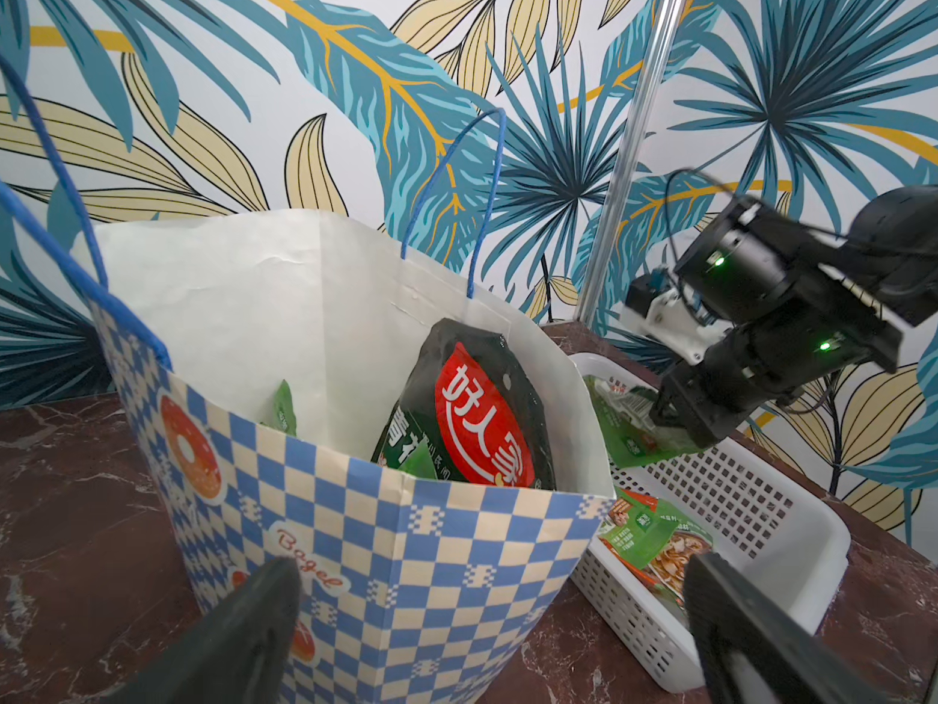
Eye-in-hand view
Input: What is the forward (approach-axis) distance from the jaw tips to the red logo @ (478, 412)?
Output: around 14.2cm
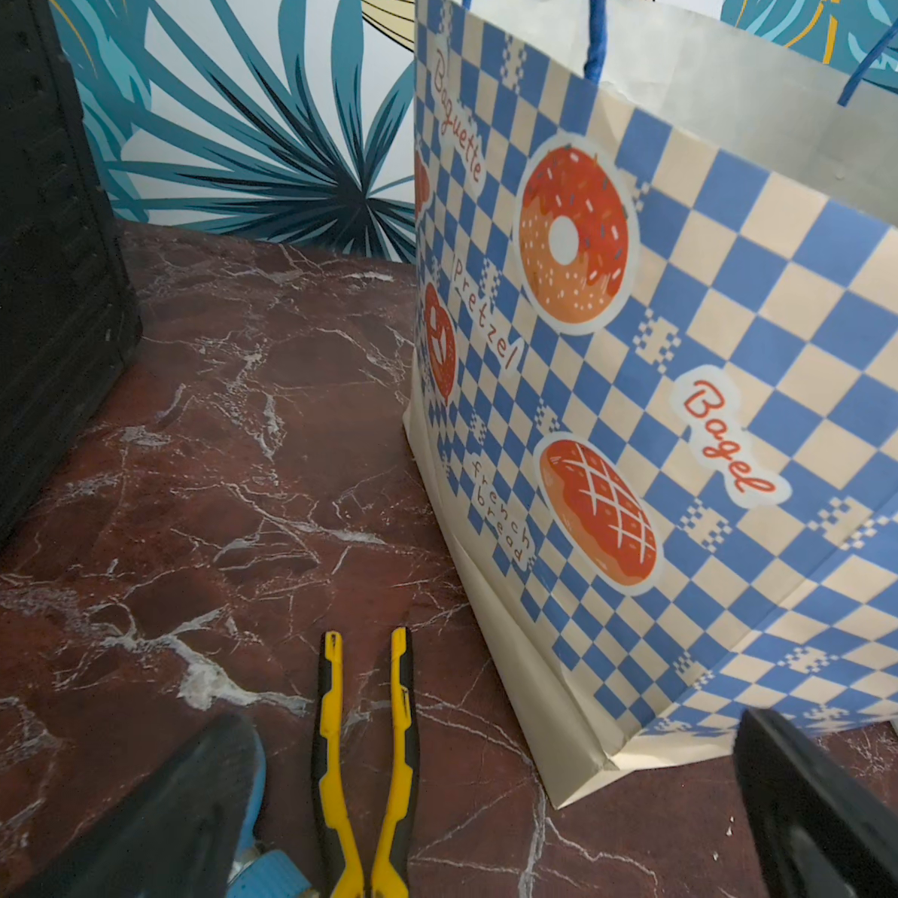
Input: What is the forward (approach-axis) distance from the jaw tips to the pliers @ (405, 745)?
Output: around 10.2cm
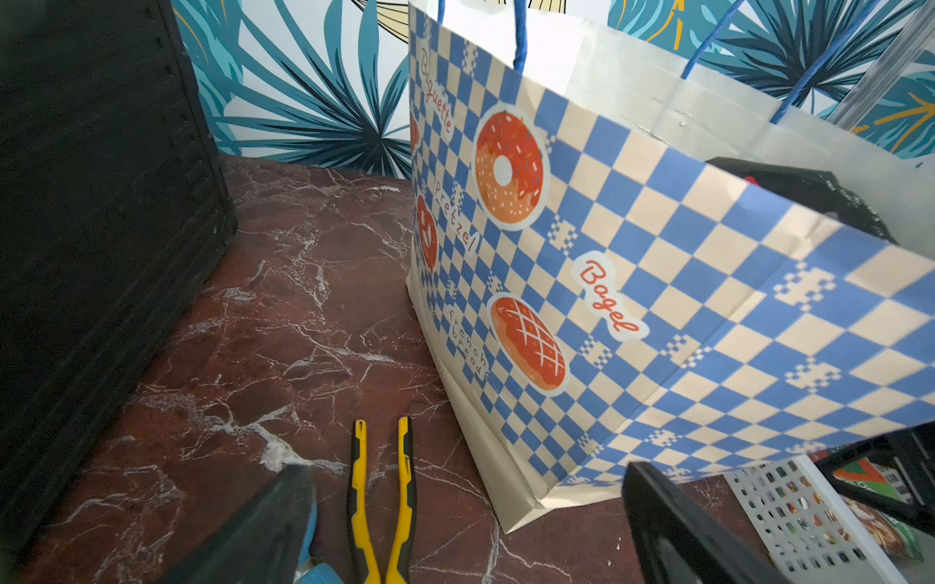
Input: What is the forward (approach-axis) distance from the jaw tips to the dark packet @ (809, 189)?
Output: around 10.9cm
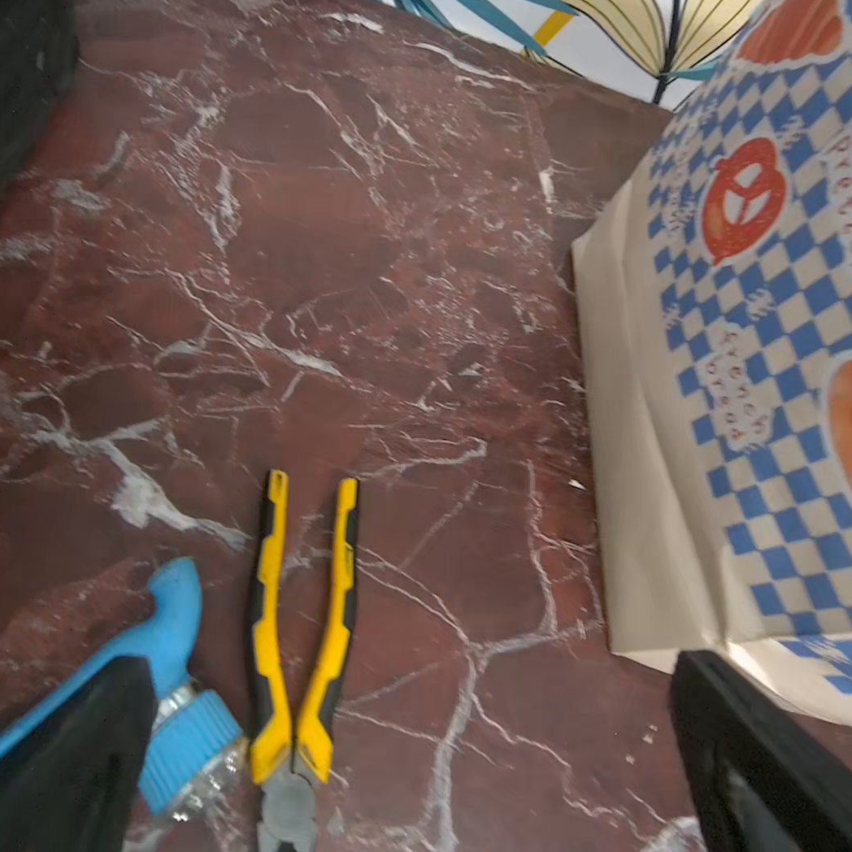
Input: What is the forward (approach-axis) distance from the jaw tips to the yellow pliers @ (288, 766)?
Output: around 7.2cm
